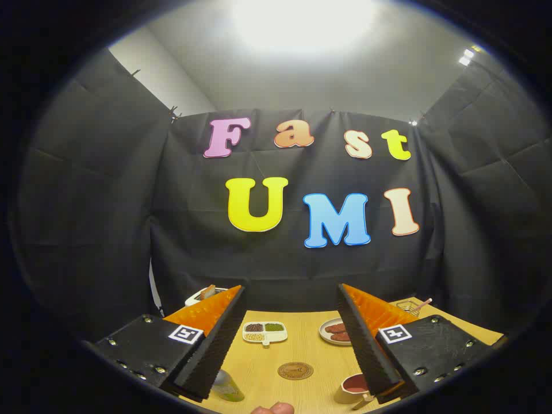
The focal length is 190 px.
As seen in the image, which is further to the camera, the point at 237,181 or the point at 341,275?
the point at 237,181

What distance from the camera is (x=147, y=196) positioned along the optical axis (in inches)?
33.04

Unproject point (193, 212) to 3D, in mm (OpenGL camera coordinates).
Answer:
(-405, -27, -862)

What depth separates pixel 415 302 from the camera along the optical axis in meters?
0.558

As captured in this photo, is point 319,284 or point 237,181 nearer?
point 319,284

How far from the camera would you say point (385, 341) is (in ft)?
0.174

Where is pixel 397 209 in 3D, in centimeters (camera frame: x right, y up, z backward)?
(61.6, -0.9, -81.9)

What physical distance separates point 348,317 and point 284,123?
1.138 meters

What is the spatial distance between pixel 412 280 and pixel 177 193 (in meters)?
1.336

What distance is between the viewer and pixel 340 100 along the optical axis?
1.769 meters

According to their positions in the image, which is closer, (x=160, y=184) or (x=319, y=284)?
(x=319, y=284)

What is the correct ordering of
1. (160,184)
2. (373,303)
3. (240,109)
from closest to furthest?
(373,303)
(160,184)
(240,109)

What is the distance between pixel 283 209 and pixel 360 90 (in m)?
1.896

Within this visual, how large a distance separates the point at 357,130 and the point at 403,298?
114.5cm

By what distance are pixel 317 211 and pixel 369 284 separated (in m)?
0.478

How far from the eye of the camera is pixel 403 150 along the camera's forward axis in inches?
36.62

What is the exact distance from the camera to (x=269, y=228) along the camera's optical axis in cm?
83.8

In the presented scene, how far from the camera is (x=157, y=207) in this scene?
2.850 ft

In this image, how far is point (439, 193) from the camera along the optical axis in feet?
2.498

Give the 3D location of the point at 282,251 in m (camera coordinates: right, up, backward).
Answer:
(0.027, -0.225, -0.809)

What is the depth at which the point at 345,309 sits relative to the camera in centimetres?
11.2

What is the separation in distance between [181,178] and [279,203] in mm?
553

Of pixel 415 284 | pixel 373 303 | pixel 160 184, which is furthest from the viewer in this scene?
pixel 160 184
